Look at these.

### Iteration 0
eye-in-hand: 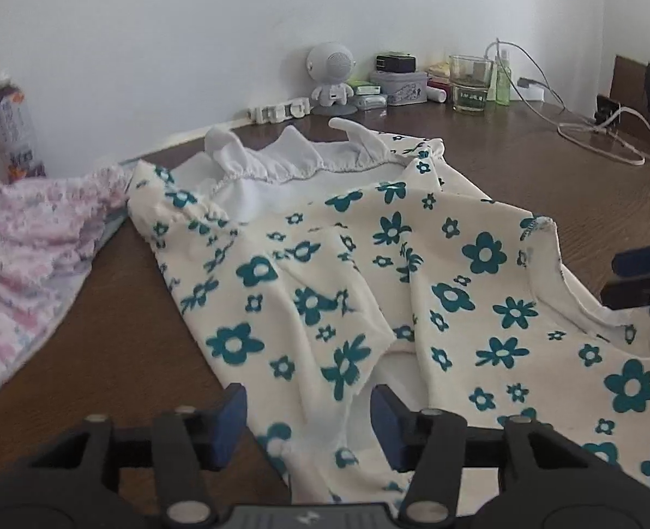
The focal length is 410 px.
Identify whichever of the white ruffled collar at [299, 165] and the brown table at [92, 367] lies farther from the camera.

The white ruffled collar.

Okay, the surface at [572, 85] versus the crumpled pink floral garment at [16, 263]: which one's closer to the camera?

The crumpled pink floral garment at [16, 263].

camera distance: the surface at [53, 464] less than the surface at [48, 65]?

Yes.


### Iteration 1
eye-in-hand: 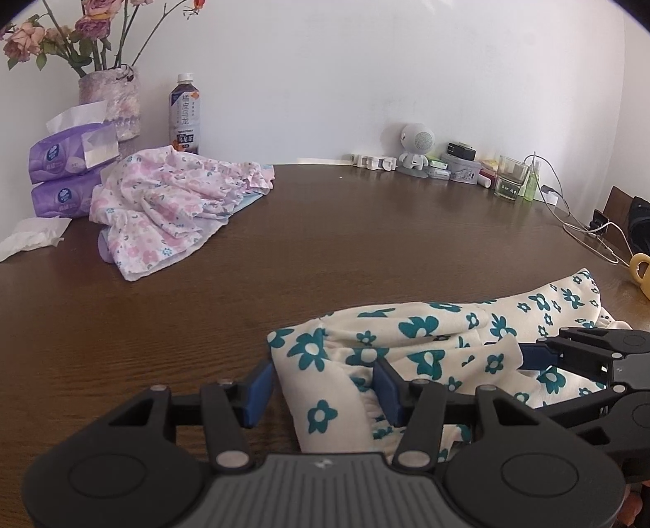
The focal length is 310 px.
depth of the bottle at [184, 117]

496 mm.

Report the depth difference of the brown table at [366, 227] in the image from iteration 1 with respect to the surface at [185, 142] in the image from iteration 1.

-129 mm.

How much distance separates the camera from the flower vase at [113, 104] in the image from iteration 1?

395 mm.

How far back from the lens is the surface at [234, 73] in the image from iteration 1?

539 mm.

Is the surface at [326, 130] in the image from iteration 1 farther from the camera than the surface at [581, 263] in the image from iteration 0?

Yes.

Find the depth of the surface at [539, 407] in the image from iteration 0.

188 mm.

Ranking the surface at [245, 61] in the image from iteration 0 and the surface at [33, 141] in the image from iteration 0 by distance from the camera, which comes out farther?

The surface at [245, 61] in the image from iteration 0.

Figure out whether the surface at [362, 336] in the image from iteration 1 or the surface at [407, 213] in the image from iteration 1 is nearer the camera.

The surface at [362, 336] in the image from iteration 1.

